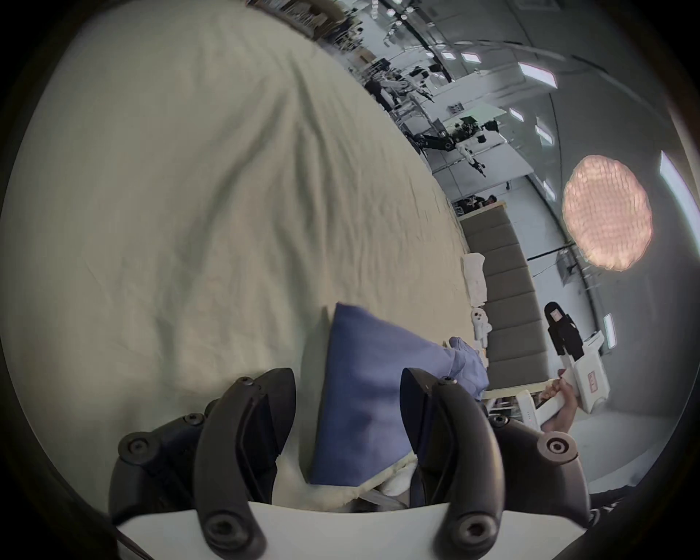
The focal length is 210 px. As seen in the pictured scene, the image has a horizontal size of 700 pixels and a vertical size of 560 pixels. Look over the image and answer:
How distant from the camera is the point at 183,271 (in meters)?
0.082

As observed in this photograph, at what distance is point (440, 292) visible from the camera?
1.383 feet

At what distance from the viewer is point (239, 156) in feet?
0.404

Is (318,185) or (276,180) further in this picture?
(318,185)

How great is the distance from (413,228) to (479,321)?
0.580 meters

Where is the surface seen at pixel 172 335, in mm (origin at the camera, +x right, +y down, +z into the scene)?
(-82, 26, 70)

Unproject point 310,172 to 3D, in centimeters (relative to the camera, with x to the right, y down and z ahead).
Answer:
(-3.9, -10.6, 18.3)

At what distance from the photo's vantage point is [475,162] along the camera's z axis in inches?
83.41

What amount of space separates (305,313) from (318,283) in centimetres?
2.6

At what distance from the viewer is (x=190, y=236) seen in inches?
3.47

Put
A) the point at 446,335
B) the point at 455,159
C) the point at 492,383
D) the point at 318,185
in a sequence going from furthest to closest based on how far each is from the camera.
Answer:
the point at 455,159
the point at 492,383
the point at 446,335
the point at 318,185

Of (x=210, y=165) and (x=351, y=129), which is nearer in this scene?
(x=210, y=165)

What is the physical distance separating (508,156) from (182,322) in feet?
12.657

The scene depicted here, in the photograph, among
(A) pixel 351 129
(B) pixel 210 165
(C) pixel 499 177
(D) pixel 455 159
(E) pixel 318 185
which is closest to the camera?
(B) pixel 210 165

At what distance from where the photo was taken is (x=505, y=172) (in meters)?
2.177

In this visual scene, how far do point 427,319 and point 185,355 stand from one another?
316 millimetres

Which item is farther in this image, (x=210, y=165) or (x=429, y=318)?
(x=429, y=318)

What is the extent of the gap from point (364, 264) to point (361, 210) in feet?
0.237

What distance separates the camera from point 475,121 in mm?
1793

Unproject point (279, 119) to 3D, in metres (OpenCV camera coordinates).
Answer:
(-0.075, -0.171, 0.168)

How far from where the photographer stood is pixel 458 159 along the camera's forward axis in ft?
9.621

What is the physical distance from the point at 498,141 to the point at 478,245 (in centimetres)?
306.4

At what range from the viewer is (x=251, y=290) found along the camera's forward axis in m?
0.111
